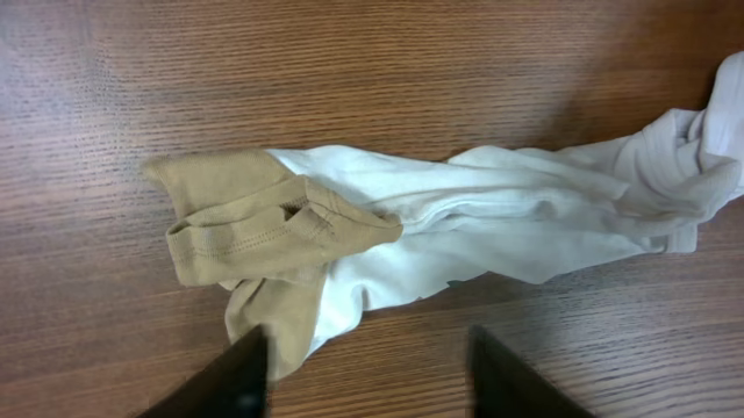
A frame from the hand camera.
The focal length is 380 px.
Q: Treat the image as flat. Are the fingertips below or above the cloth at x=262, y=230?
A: Below.
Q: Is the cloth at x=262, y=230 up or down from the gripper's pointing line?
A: Down.
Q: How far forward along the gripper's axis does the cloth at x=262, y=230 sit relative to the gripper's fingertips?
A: About 9.6 cm.
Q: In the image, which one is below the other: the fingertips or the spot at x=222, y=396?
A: The spot at x=222, y=396.
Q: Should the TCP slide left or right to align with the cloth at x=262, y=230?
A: Left.
